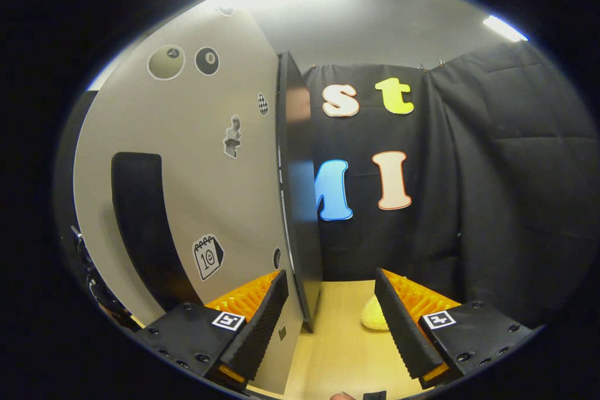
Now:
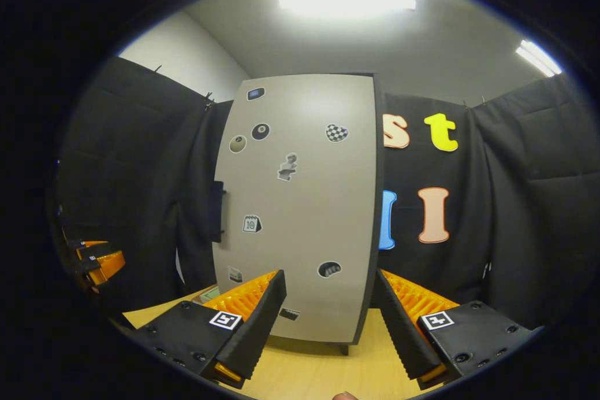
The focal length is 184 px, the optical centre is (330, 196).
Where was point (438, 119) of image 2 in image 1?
[390, 83]
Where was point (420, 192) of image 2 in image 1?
[375, 158]
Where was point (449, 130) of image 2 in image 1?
[403, 93]
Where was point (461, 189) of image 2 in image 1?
[421, 151]
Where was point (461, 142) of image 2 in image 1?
[417, 104]
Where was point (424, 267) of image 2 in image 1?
[389, 236]
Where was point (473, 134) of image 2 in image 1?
[431, 95]
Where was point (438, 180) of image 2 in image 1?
[395, 143]
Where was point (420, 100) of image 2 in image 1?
[370, 67]
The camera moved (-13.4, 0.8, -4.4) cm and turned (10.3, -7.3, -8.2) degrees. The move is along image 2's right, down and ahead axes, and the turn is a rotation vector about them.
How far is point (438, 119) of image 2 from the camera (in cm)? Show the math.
In image 1: (390, 83)
Lens distortion: too large to triangulate
Depth ~ 92.7 cm
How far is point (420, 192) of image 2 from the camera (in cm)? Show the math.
In image 1: (375, 158)
Lens distortion: too large to triangulate
Depth ~ 86.2 cm
